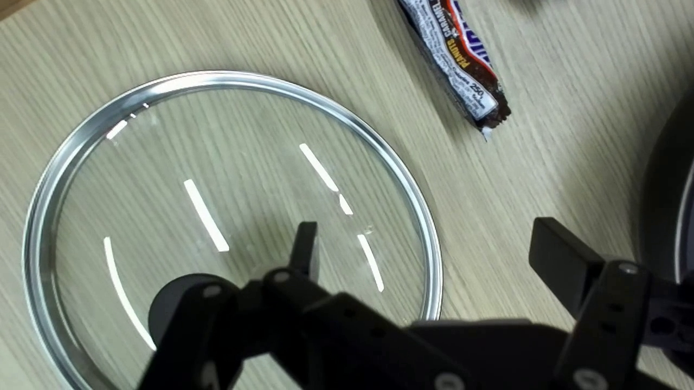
pixel (x=33, y=352) z distance from camera (centimeters): 29.0
pixel (x=22, y=116) camera range (centimeters): 26.1
less depth (pixel (x=567, y=285) vs pixel (x=405, y=219)): pixel (x=567, y=285)
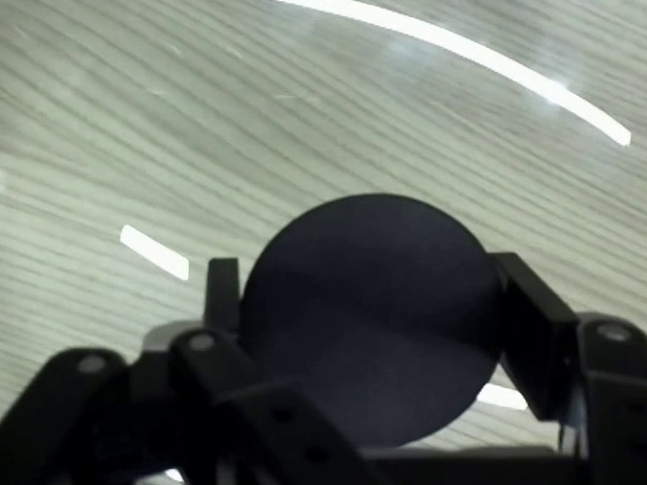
pixel (x=640, y=245) z distance from camera (centimeters): 28.3
pixel (x=235, y=340) camera range (centimeters): 12.1
less depth (pixel (x=343, y=301) vs pixel (x=281, y=11)): pixel (x=343, y=301)
